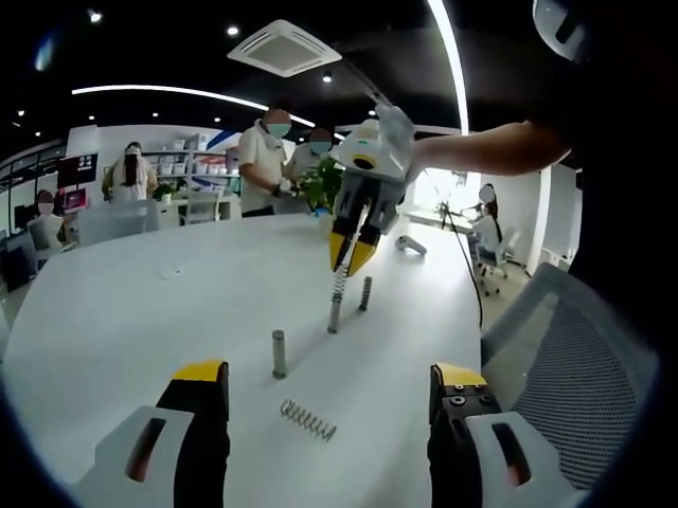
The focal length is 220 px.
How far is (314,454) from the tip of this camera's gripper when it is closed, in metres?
0.101

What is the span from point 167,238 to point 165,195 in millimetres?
2497

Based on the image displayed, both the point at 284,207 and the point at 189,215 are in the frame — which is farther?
the point at 189,215

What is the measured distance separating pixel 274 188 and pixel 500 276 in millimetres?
3900

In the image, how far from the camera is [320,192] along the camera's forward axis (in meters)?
0.860

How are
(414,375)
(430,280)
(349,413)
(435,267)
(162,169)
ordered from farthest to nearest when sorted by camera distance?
(162,169) → (435,267) → (430,280) → (414,375) → (349,413)

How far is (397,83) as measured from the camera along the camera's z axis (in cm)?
271.2

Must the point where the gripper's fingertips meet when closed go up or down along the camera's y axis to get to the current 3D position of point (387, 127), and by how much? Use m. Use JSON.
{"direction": "up", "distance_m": 0.197}

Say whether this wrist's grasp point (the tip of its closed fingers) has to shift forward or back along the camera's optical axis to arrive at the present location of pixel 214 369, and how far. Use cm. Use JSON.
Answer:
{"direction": "back", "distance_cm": 2.7}

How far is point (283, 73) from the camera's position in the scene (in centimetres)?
212.6

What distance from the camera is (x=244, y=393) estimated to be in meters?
0.184

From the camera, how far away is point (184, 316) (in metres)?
0.282

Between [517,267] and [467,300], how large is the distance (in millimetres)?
5175

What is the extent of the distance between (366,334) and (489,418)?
0.259 meters

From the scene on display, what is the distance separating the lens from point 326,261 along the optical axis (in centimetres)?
60.7

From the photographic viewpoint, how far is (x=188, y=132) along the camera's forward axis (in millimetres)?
3468

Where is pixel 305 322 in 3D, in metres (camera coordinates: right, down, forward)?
(-0.042, 0.088, 0.323)

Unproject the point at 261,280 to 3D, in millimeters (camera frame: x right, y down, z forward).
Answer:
(-150, 37, 445)

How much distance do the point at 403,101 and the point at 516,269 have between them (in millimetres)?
4305

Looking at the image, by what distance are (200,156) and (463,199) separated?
5493 mm

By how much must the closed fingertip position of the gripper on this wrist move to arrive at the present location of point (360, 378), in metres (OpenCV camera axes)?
(0.027, 0.070, 0.110)

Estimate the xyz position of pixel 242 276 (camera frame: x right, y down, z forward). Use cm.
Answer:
(-19.6, 3.0, 45.2)

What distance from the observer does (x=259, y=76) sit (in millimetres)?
2658

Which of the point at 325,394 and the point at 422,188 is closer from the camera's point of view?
the point at 325,394

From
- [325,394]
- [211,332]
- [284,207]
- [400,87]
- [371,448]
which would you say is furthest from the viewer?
[400,87]

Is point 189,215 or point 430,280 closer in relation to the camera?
point 430,280

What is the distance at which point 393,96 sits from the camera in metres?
3.225
